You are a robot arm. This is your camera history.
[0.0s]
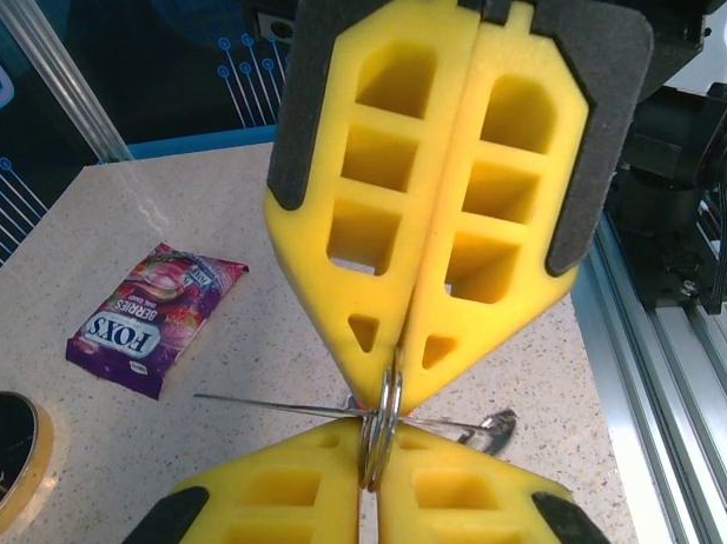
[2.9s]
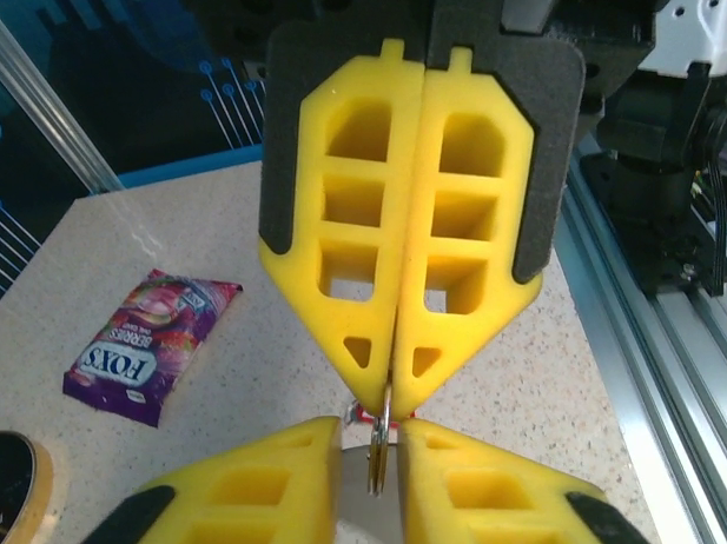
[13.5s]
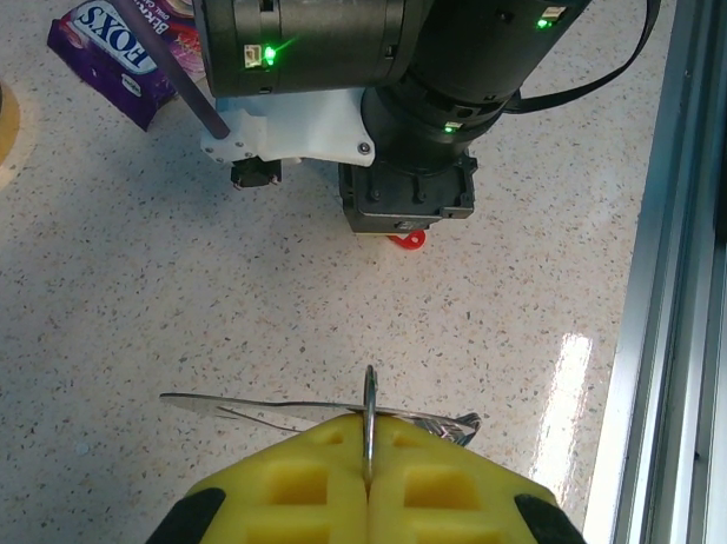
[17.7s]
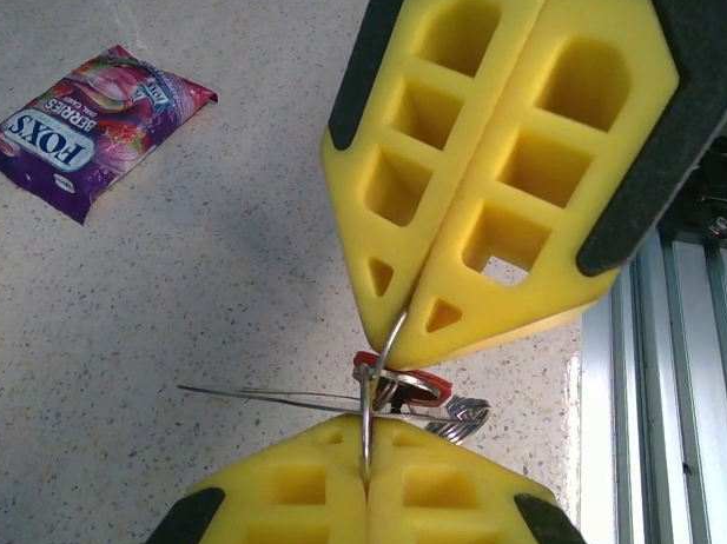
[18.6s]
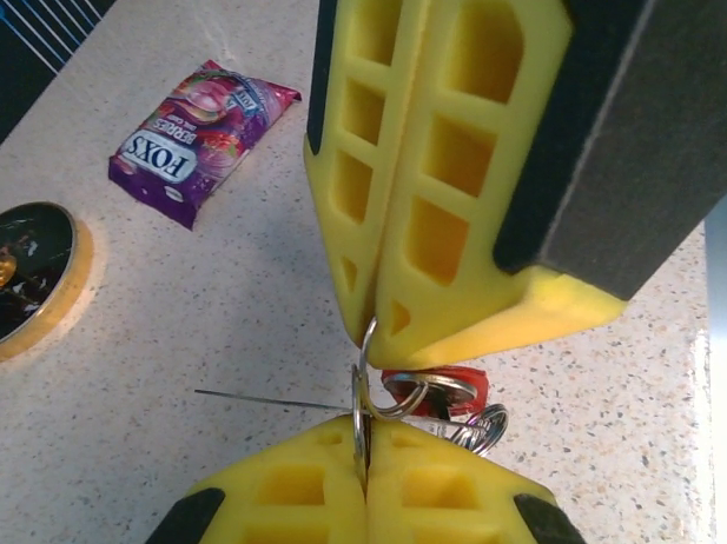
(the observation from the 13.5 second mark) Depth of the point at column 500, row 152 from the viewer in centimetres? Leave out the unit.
36.0
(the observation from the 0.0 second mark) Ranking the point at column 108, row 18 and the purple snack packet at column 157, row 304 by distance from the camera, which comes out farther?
point at column 108, row 18
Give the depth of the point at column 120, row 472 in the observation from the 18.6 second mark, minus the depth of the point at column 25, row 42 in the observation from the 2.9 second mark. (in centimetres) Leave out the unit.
-35.5
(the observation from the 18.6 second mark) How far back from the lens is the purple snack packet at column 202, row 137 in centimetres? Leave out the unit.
40.6
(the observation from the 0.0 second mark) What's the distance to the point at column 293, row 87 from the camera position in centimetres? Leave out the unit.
6.5
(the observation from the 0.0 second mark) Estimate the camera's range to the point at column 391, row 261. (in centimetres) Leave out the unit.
7.0
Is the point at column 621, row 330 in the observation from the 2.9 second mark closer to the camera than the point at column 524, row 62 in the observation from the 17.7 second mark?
Nope.
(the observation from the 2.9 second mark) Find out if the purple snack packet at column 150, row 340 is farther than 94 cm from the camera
Nope.
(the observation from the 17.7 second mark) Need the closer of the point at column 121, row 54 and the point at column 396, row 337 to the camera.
point at column 396, row 337
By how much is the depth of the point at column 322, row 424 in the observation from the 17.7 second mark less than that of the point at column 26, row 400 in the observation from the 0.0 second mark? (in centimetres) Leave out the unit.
33.6
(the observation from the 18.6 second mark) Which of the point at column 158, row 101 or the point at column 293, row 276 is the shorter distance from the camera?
point at column 293, row 276
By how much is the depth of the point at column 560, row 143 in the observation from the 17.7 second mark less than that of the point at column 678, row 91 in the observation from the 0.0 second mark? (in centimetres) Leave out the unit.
27.6
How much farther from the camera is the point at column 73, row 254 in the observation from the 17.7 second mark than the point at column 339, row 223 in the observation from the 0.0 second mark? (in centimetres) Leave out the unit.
26.8
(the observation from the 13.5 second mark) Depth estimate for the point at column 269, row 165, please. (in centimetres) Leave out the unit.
22.7
